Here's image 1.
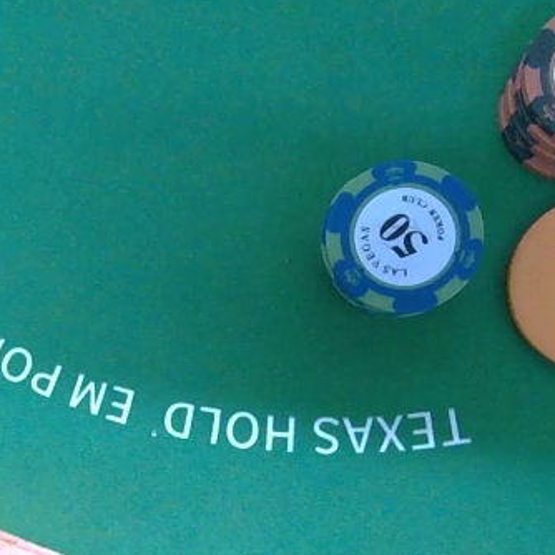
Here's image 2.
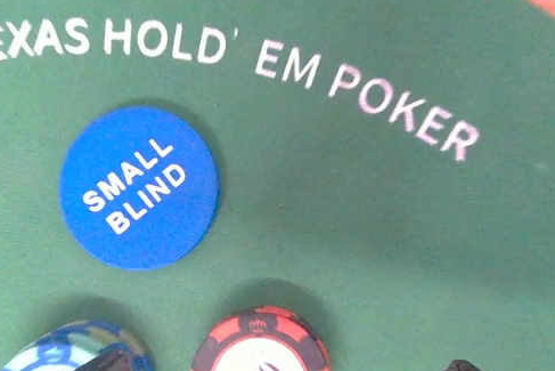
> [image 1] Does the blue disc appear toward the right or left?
right
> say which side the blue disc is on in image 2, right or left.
left
